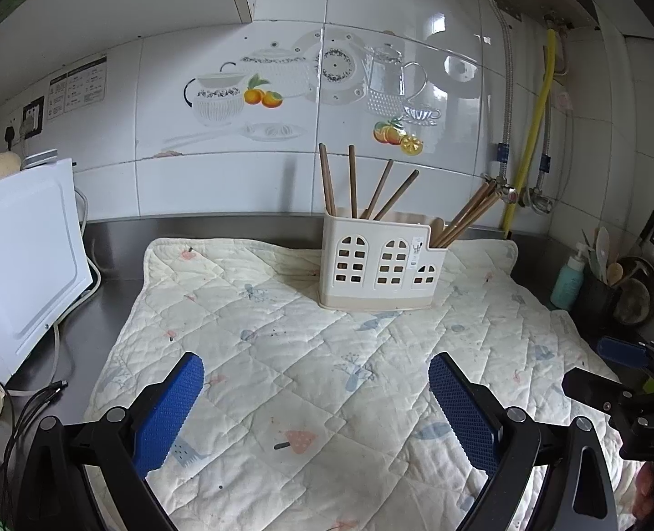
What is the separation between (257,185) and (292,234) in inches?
4.13

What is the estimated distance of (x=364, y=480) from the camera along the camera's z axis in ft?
0.60

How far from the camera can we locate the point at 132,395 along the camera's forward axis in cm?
22.2

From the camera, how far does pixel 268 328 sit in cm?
36.3

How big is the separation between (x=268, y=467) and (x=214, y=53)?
1.872 ft

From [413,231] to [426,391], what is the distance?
214 mm

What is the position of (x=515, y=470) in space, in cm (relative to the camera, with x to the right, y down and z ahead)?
(4.3, 4.5, 3.9)

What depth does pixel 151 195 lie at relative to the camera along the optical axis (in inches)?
16.95

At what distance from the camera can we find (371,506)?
0.522 feet

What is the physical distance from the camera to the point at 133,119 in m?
0.36

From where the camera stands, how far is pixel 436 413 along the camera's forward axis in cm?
25.0

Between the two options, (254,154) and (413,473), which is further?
(254,154)

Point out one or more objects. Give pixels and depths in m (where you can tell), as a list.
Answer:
- steel counter (122,250): 0.446 m
- cream utensil holder (380,266): 0.400 m
- white microwave (13,268)
- quilted mat (314,391): 0.274 m

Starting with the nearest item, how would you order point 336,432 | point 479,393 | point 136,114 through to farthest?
point 479,393, point 336,432, point 136,114

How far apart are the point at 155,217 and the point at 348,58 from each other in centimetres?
44.4

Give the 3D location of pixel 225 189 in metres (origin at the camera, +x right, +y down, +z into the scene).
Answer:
(-0.176, -0.135, 0.455)

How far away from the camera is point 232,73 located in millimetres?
370

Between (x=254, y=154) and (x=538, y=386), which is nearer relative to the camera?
(x=538, y=386)
